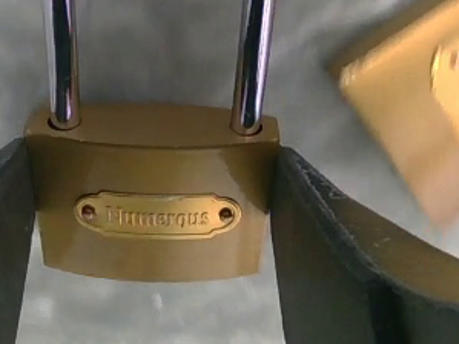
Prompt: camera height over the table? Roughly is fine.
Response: Approximately 5 inches

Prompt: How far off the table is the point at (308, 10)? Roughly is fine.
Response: Approximately 0 inches

